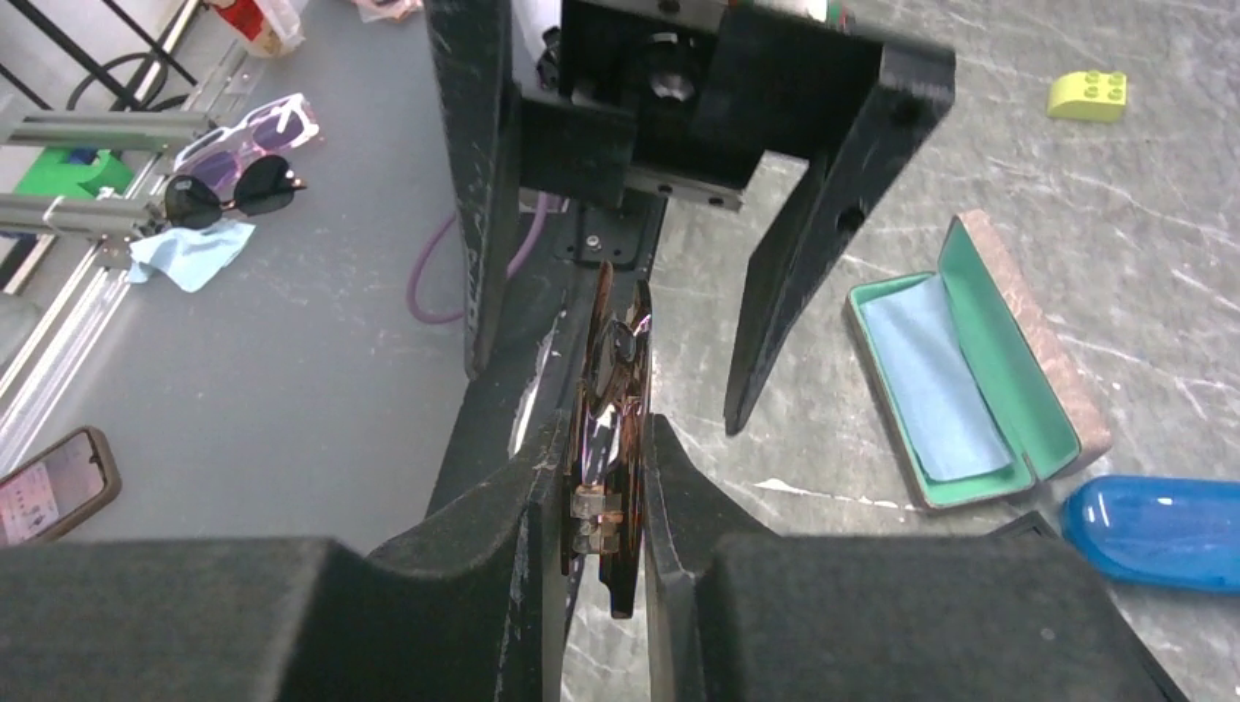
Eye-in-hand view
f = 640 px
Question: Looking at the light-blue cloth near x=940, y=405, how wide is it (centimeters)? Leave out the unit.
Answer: 5.3

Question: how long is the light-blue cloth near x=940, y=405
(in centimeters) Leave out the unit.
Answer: 13.3

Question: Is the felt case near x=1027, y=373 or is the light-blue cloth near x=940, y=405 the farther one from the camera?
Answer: light-blue cloth

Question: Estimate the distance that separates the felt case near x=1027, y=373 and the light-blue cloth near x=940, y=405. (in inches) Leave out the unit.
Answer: 2.9

